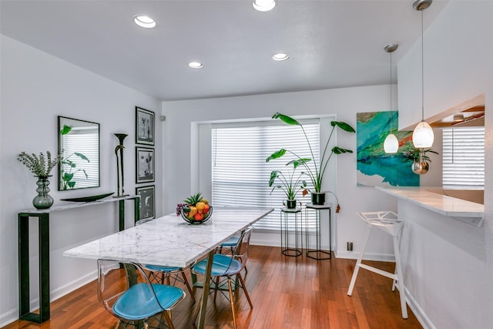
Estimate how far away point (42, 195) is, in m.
2.531
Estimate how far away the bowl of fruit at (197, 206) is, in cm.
248.6
